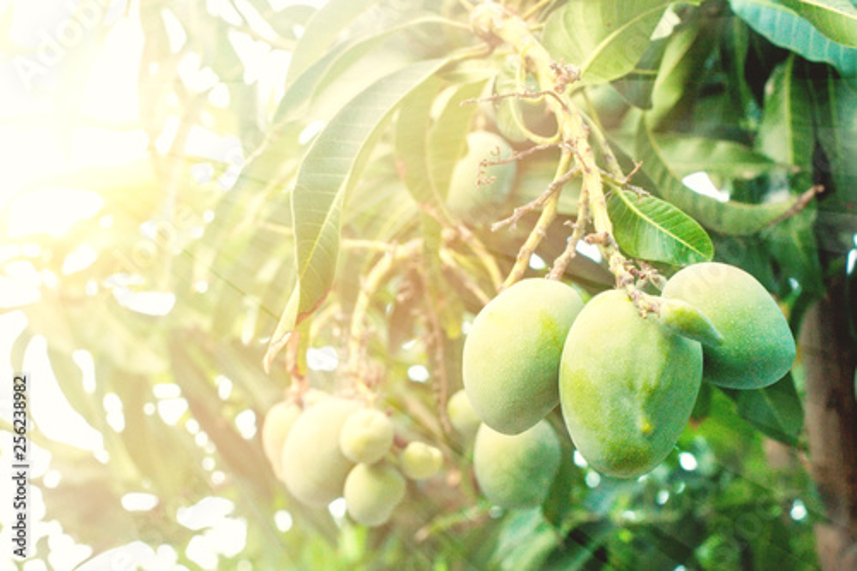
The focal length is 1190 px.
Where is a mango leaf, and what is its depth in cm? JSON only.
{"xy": [335, 186], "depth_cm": 74.3}
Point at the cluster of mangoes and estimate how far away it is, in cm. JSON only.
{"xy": [614, 366], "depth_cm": 59.4}
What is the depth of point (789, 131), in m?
0.96
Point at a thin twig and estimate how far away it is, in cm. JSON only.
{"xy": [540, 223], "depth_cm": 67.1}
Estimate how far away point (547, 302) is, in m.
0.64
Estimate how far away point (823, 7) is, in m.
0.73
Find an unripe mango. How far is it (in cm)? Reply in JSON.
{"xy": [626, 386], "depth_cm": 59.4}
